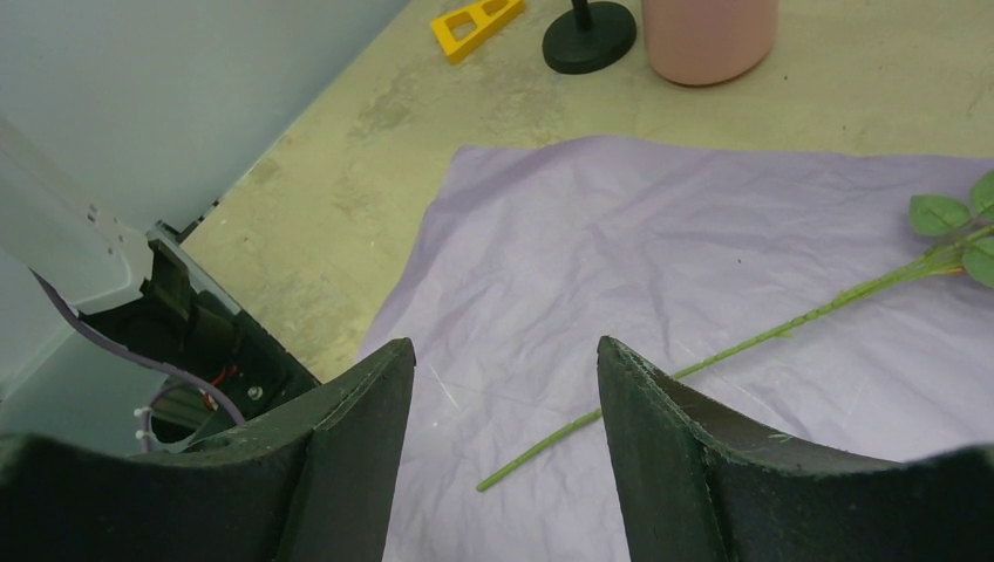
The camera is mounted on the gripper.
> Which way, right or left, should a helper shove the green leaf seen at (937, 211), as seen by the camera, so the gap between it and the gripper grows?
right
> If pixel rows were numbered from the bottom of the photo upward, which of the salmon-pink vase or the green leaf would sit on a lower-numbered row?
the green leaf
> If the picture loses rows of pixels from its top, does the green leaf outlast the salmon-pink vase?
yes
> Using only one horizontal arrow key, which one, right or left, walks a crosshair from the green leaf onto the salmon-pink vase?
left
